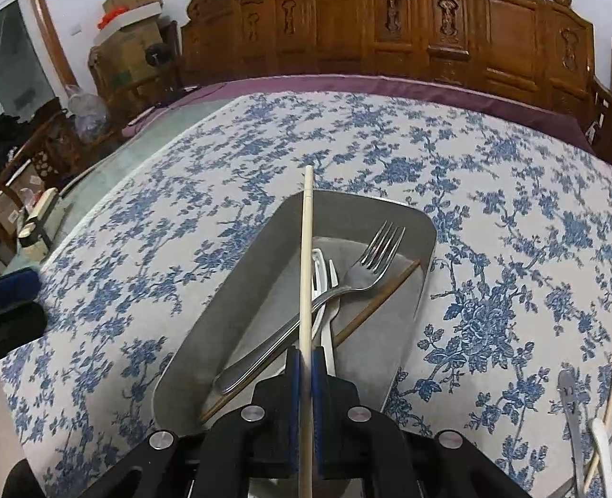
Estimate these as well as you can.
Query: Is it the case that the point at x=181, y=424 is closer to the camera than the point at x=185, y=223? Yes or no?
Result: Yes.
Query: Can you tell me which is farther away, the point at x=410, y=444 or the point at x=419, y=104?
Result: The point at x=419, y=104.
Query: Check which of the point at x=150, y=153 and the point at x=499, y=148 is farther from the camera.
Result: The point at x=150, y=153.
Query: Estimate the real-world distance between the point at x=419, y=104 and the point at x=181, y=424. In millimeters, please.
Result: 588 mm.
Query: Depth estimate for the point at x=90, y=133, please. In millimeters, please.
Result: 1286 mm.
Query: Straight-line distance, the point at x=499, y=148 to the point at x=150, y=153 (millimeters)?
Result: 661 mm.
